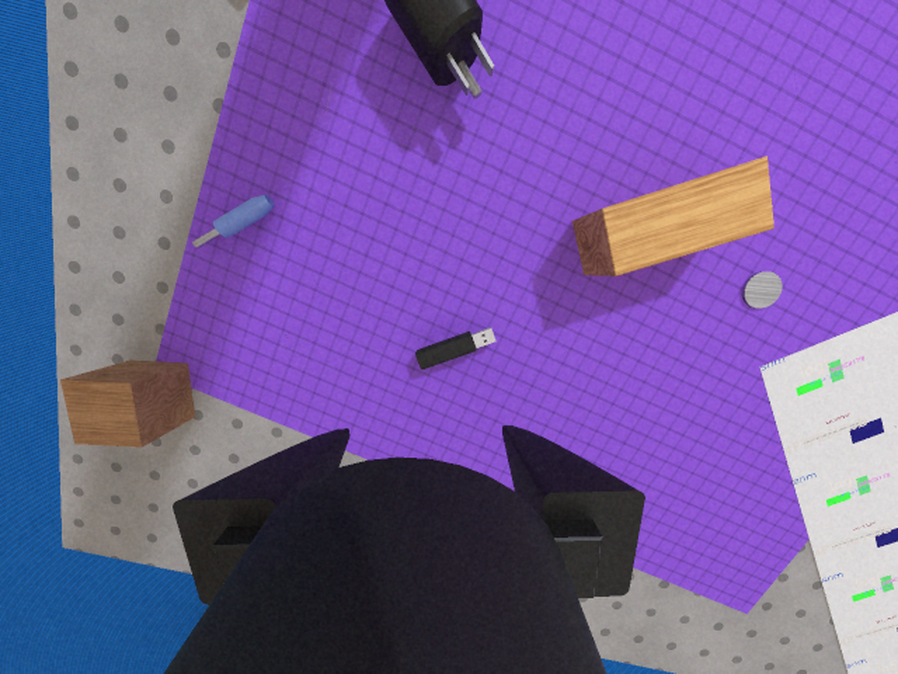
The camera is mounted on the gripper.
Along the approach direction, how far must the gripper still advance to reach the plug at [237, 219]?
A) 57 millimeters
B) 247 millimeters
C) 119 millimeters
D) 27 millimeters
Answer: A
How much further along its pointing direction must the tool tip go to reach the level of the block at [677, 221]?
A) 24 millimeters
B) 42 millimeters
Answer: A
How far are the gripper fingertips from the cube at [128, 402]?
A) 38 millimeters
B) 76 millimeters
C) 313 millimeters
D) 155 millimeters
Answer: D
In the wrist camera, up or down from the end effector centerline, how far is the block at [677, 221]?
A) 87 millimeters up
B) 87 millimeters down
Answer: A
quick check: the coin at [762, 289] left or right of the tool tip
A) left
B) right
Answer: B
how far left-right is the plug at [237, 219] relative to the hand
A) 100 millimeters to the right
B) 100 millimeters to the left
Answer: B
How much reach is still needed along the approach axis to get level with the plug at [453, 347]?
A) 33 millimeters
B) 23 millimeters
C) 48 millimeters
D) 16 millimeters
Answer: C
